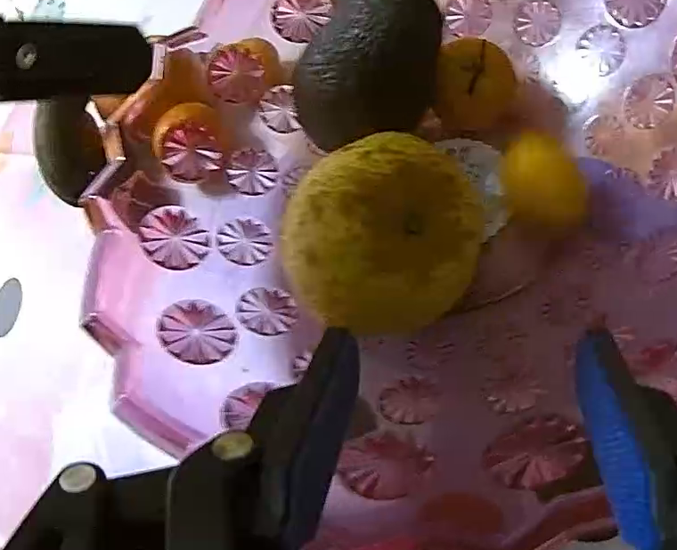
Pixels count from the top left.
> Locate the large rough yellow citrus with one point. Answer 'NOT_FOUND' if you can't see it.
(385, 232)
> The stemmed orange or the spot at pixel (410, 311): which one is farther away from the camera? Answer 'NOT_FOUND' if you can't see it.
stemmed orange
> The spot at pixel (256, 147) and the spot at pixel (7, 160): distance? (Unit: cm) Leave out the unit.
27.9
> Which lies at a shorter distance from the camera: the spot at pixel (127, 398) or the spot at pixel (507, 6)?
spot at pixel (127, 398)
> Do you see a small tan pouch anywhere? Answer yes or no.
no
